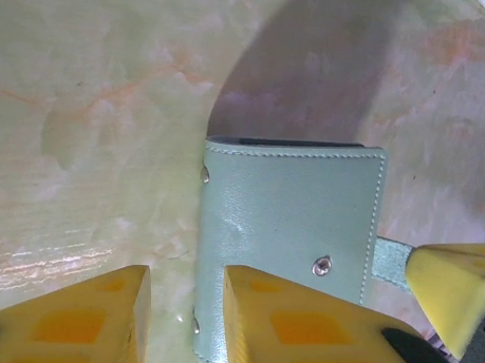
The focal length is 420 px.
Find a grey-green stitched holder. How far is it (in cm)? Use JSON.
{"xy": [291, 207], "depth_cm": 17.0}
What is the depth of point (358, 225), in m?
0.179
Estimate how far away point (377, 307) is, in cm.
34.0
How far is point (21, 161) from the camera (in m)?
0.131
